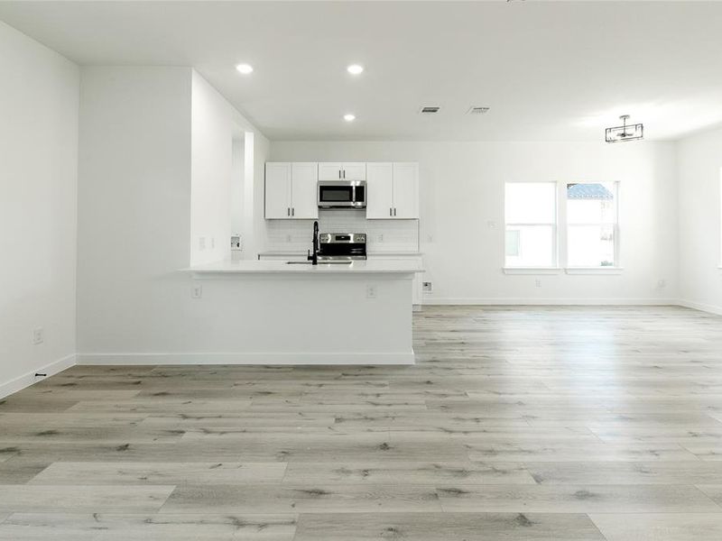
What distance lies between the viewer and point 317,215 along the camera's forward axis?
23.3ft

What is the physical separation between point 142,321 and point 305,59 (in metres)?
2.61

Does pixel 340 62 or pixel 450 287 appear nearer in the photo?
pixel 340 62

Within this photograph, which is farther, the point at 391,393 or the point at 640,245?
the point at 640,245

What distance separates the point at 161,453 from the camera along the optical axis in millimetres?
2294

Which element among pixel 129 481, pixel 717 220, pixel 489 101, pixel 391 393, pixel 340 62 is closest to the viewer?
pixel 129 481

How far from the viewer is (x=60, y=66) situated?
3.77 metres

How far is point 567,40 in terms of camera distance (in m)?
3.50

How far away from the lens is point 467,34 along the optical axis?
3393mm

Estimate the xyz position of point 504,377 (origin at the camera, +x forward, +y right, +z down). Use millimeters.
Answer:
(3583, 1111, 824)

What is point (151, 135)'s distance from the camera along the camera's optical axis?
3991mm

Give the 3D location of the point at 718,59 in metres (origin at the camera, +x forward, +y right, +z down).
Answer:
(3.88, 3.02, -1.78)

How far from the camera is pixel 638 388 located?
3.30 m

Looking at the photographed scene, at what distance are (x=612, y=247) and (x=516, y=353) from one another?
4.30 m

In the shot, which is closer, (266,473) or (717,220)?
(266,473)

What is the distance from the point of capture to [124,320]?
4027mm

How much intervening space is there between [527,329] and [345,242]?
116 inches

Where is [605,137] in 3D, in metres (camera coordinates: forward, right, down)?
(6.36, 3.35, -1.83)

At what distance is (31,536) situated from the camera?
1.66 m

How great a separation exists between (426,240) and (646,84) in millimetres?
3653

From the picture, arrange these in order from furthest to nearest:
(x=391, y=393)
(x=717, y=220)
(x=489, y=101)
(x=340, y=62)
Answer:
(x=717, y=220), (x=489, y=101), (x=340, y=62), (x=391, y=393)

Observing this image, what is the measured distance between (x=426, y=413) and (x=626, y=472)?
1099 millimetres

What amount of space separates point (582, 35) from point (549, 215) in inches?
176
